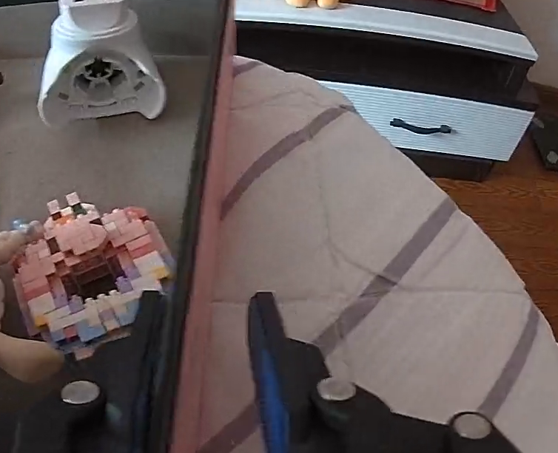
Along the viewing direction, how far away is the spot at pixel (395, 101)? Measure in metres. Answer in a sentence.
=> From where the picture was taken, the spot at pixel (395, 101) is about 0.961 m away.
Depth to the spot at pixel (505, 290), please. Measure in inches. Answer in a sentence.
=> From where the picture was taken, the spot at pixel (505, 290) is about 6.5 in away.
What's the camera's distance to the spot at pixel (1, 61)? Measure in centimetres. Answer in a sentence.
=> From the lens, the spot at pixel (1, 61) is about 21.3 cm away.
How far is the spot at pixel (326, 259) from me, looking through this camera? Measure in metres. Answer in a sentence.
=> Measured from the camera, the spot at pixel (326, 259) is 0.164 m away.
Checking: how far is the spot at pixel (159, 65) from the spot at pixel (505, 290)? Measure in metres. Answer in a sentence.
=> The distance of the spot at pixel (159, 65) from the spot at pixel (505, 290) is about 0.194 m.
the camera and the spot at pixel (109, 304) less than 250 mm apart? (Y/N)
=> Y.
